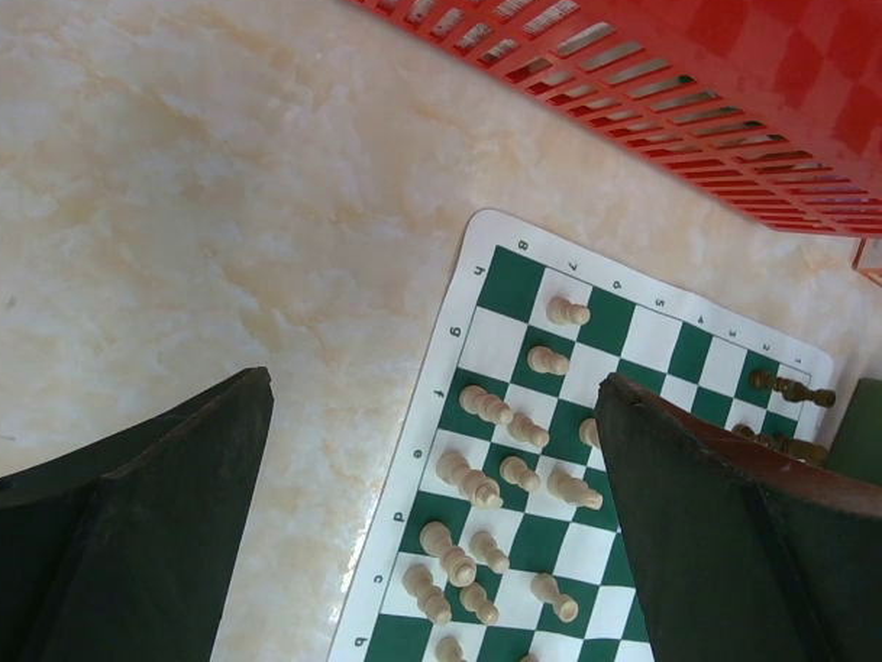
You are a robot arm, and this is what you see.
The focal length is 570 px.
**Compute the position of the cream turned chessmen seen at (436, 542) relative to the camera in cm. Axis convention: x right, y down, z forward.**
(0.6, 12.8, 31.7)

